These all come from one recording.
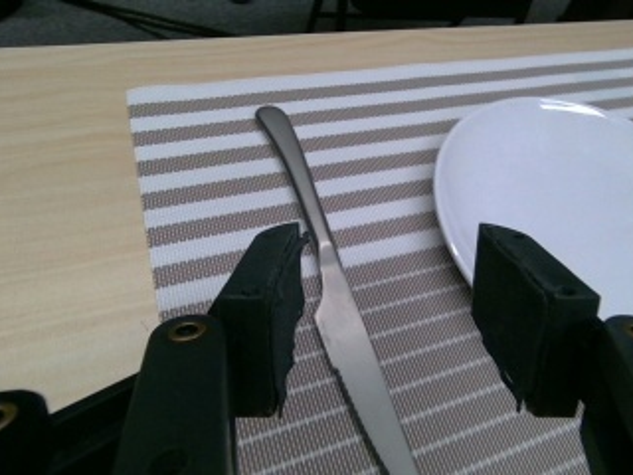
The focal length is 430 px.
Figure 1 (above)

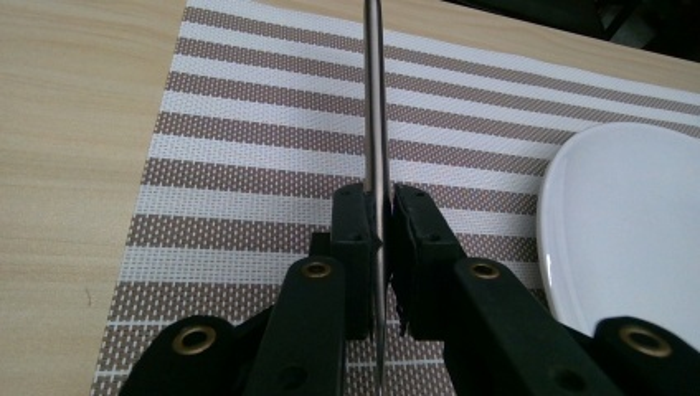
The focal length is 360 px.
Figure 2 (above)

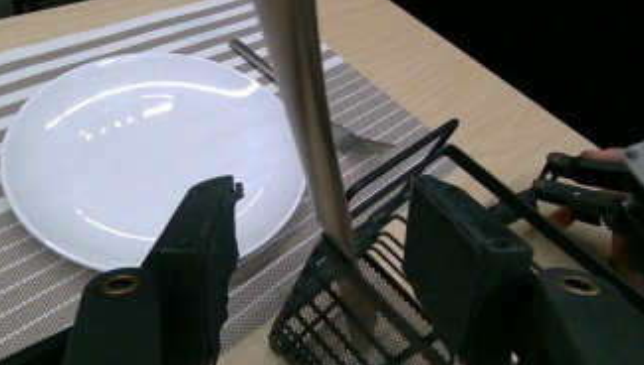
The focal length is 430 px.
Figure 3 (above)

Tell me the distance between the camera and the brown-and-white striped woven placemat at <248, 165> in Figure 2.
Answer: That's 13.7 centimeters.
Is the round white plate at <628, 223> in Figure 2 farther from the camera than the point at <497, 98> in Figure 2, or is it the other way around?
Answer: the point at <497, 98> in Figure 2
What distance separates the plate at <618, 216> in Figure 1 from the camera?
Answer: 24.3 centimeters.
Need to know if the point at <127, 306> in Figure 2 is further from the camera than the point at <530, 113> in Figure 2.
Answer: no
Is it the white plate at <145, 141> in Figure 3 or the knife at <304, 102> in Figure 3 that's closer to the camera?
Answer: The knife is in front.
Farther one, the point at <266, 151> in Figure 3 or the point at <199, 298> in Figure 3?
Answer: The point at <266, 151> in Figure 3, by depth.
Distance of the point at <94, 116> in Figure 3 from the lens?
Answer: I'd say 30.4 centimeters.
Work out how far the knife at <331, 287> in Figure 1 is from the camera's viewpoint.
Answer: 20.6 centimeters from the camera.
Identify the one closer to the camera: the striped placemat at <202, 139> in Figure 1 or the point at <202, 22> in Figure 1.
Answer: That's the striped placemat at <202, 139> in Figure 1.
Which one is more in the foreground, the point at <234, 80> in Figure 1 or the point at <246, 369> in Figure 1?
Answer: The point at <246, 369> in Figure 1 is nearer the lens.
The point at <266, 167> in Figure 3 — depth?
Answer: I'd estimate 31.3 centimeters.
